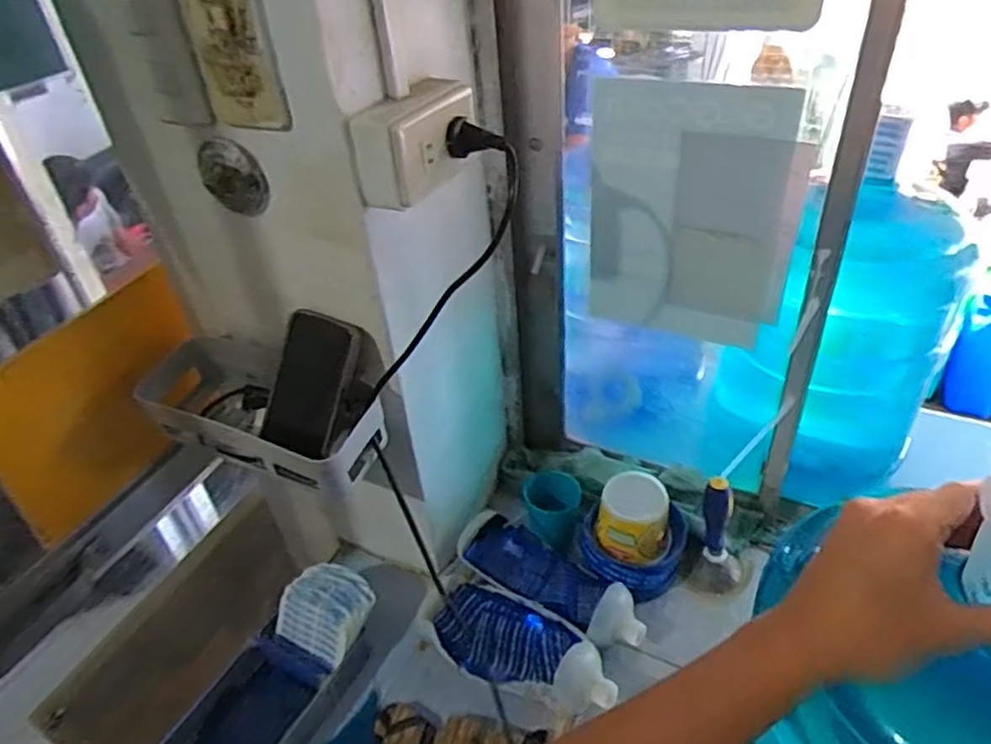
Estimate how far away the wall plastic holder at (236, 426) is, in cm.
73.6
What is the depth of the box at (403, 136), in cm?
59.8
